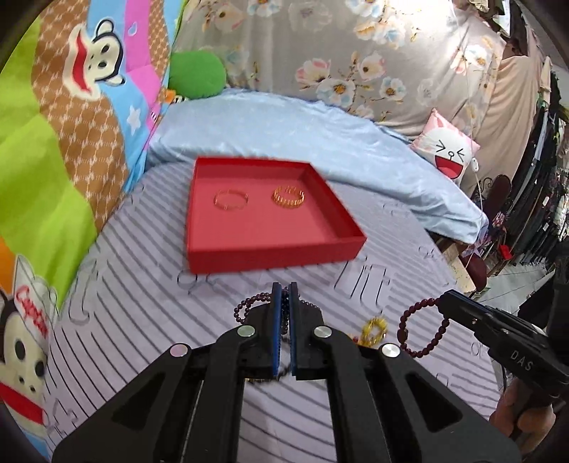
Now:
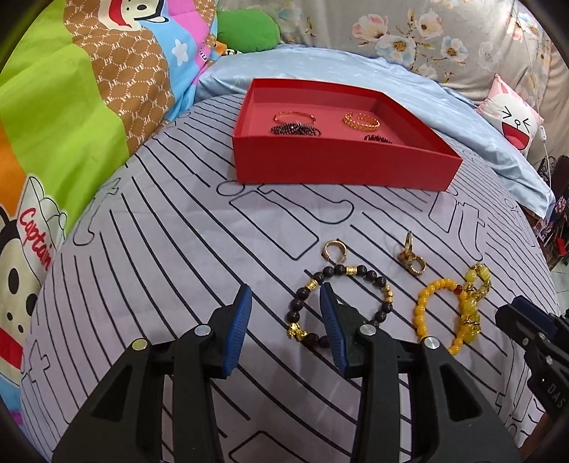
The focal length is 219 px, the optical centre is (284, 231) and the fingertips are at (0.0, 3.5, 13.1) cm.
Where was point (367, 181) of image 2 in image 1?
[287, 264]
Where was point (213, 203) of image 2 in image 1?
[177, 292]
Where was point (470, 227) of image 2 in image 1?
[374, 287]
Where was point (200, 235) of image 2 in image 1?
[173, 318]
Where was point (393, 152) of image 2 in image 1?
[305, 249]
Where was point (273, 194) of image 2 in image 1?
[218, 284]
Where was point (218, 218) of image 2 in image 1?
[183, 305]
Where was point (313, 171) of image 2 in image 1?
[244, 265]
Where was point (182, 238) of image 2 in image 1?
[161, 321]
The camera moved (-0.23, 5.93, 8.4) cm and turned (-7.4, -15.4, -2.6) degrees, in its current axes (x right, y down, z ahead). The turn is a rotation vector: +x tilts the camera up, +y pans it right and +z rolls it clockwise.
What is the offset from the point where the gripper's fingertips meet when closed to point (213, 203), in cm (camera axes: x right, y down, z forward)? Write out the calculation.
Same point in image 1: (177, 292)
Lens distortion: too large to triangulate
Depth by eye ~ 17.8 cm
Right of the camera ~ -6.0 cm
Down from the camera ~ -2.4 cm
Offset = (right, down, depth) - fingertips = (-6.0, -2.4, 17.8) - (0.0, 3.5, 13.1) = (-6.0, -5.9, 4.7) cm
Is that point where the fingertips would close? no
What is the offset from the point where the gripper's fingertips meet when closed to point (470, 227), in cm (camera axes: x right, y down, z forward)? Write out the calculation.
Same point in image 1: (374, 287)
Lens distortion: too large to triangulate
Depth by eye ~ 18.1 cm
Right of the camera ~ 21.1 cm
Down from the camera ~ -0.5 cm
Offset = (right, down, depth) - fingertips = (21.1, -0.5, 18.1) - (0.0, 3.5, 13.1) = (21.1, -4.0, 5.0) cm
Is that point where the fingertips would close? no
